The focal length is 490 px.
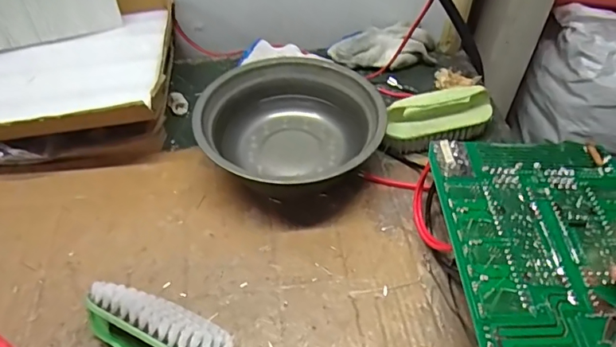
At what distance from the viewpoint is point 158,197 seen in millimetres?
492

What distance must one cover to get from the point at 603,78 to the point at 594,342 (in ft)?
2.026

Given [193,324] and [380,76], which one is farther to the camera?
[380,76]

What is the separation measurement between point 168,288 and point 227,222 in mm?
83

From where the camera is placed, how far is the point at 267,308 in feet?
1.360

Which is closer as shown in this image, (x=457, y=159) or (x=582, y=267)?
(x=582, y=267)

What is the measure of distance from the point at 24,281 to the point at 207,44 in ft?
1.286

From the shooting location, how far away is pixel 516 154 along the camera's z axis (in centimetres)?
45.0

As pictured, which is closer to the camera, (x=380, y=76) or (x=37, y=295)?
(x=37, y=295)

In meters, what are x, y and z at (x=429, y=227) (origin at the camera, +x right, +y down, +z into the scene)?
(0.114, 0.051, 0.458)

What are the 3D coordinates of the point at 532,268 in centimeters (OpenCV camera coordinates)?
(17.6, 7.4, 38.0)

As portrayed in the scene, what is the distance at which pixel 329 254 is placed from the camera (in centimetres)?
44.7

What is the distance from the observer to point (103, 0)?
561 mm

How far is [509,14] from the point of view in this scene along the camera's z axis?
759 mm

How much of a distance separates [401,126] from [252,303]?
24.1 cm

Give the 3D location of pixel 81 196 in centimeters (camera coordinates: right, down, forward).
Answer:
(-23.1, 2.3, 49.6)

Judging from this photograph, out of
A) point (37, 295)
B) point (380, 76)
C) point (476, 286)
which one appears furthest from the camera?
point (380, 76)

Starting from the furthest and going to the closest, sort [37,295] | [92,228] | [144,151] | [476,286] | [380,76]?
[380,76] > [144,151] > [92,228] > [37,295] > [476,286]

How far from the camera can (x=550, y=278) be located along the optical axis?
0.376 m

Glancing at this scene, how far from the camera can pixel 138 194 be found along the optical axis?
497 mm

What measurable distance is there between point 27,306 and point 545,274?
0.425 meters

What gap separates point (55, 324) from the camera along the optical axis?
0.404 meters
